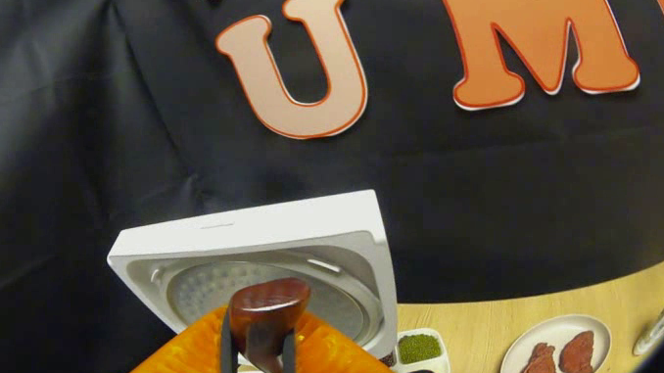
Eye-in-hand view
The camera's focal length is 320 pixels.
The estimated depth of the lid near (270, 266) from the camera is 0.195 m.
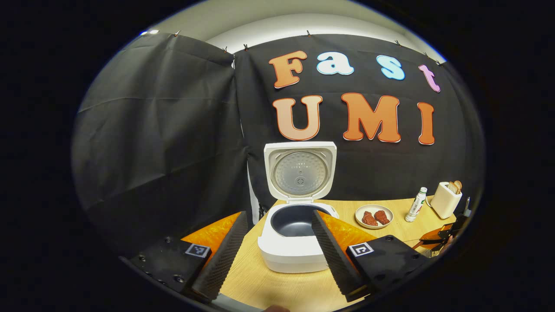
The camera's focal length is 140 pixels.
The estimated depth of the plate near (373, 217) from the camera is 0.462 m.
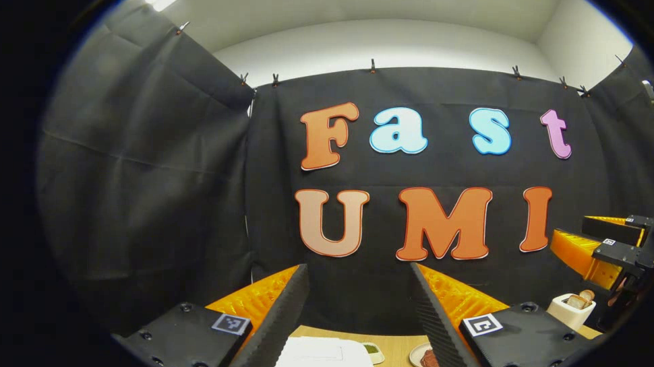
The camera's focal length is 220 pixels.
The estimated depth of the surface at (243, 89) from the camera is 1.070 m.
